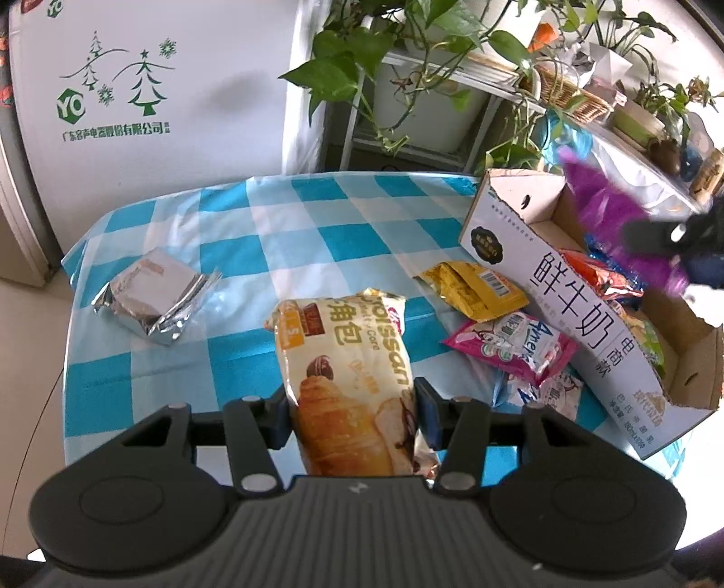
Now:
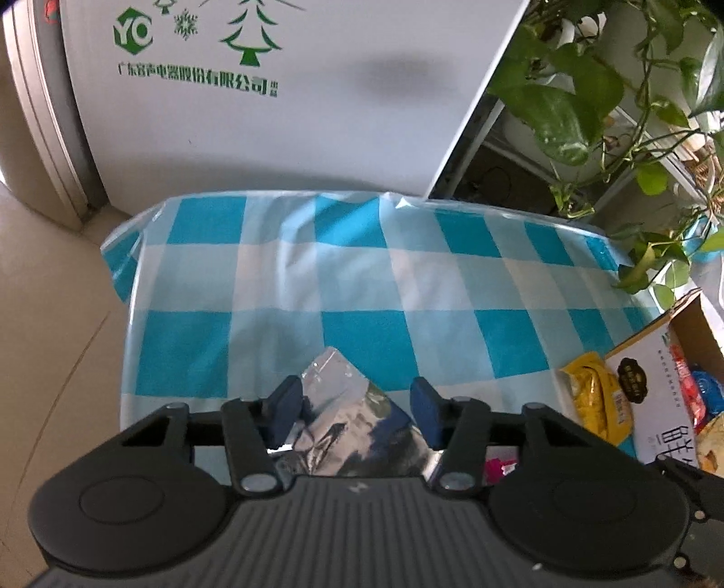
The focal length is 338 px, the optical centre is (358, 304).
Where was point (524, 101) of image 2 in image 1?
[301, 75]
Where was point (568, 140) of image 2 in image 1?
[338, 86]
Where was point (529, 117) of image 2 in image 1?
[307, 82]
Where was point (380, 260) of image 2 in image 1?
[244, 213]
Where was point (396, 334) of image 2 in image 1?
[252, 247]
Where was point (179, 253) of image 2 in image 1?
[112, 236]
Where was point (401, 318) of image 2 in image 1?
[257, 239]
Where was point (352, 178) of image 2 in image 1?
[230, 177]
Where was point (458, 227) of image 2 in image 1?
[310, 187]
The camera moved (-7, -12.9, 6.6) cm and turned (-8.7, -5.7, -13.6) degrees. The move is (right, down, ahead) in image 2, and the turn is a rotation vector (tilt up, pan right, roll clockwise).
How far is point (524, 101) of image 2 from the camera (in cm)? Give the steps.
In image 1: (301, 75)
Lens distortion: too large to triangulate
Estimated depth ≈ 15.3 cm
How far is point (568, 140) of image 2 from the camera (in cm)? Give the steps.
In image 1: (338, 86)
Lens distortion: too large to triangulate
Estimated depth ≈ 15.7 cm
